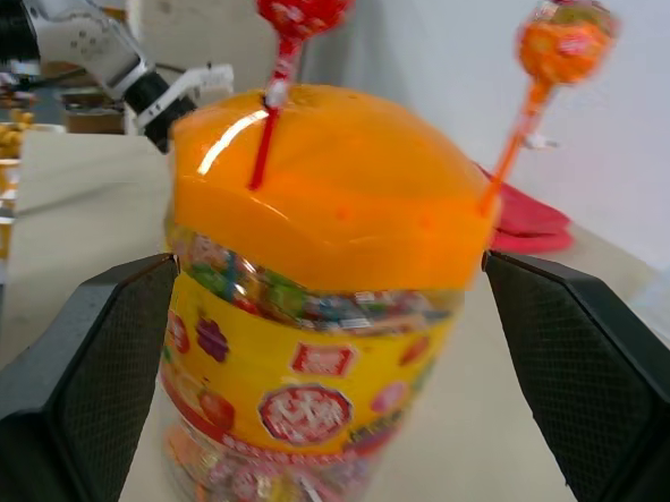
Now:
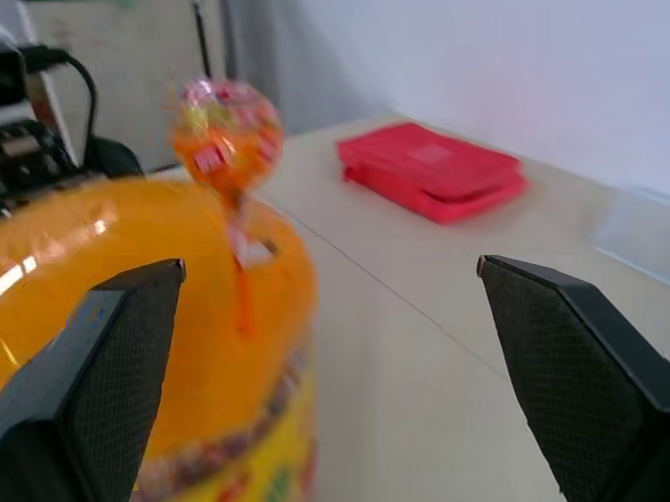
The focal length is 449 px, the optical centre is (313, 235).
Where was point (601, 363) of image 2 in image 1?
on the gripper
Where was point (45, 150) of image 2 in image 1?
moved
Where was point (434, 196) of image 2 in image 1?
hidden
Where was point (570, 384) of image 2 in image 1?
on the gripper
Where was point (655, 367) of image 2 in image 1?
on the gripper
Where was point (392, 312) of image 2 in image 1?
hidden
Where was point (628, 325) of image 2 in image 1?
on the gripper
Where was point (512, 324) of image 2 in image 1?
on the gripper
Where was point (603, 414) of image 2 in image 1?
on the gripper
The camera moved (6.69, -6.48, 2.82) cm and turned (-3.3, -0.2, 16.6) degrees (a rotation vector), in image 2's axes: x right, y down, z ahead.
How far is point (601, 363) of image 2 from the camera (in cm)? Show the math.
Match in image 1: it moves with the camera, so can't triangulate
Depth by eye: about 6.3 cm
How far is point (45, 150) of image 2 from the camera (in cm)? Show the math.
Match in image 1: it moved, so can't triangulate
Depth by eye: about 25.8 cm
